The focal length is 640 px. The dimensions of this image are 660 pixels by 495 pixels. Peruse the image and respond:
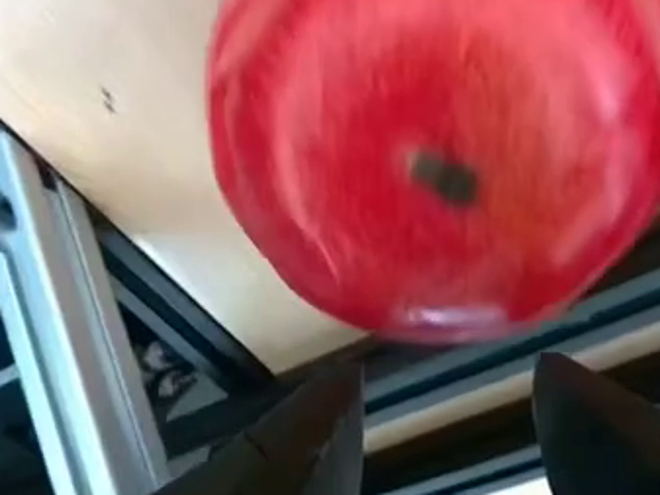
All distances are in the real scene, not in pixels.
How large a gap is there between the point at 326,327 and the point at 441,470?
0.064m

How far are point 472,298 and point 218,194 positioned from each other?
0.312 feet

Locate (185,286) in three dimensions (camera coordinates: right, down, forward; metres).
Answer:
(-0.043, 0.012, 0.193)

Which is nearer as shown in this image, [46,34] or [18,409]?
[46,34]

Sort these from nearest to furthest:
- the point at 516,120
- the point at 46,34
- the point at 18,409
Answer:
the point at 516,120
the point at 46,34
the point at 18,409

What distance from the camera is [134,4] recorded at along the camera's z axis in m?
0.145

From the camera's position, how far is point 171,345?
0.201 metres

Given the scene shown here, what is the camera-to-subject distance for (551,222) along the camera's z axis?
3.57 inches

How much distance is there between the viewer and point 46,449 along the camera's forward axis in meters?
0.156

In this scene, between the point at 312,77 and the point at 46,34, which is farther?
the point at 46,34

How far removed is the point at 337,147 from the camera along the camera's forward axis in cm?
8.9

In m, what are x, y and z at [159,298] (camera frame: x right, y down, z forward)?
(-0.050, 0.015, 0.194)

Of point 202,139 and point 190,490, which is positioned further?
point 202,139

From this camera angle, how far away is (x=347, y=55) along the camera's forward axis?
0.279 ft

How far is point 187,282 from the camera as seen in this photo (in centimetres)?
19.2

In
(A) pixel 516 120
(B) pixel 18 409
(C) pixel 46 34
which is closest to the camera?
(A) pixel 516 120

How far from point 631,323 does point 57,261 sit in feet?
0.494

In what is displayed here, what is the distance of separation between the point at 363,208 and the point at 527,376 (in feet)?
0.411

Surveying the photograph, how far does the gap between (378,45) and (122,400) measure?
0.378 feet

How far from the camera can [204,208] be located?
17.7 cm

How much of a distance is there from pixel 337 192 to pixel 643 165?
0.148 ft

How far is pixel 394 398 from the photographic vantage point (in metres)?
0.194

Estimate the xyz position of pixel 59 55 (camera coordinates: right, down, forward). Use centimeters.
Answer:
(-6.2, -4.4, 15.3)
